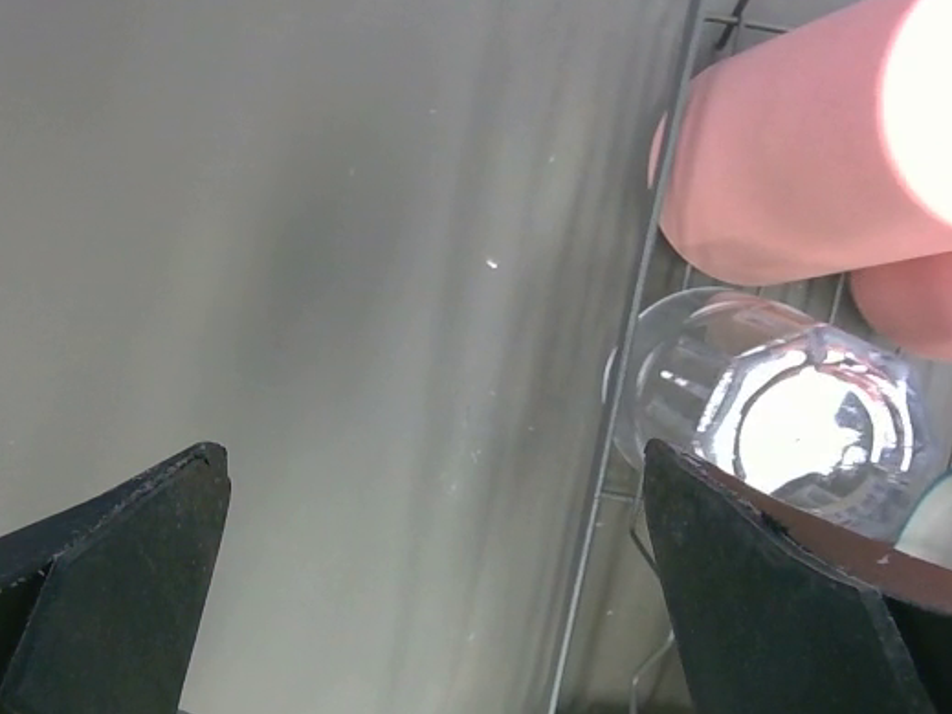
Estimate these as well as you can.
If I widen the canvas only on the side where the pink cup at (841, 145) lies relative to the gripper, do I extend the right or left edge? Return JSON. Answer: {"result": "right"}
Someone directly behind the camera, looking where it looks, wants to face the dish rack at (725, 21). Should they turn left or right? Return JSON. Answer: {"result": "right"}
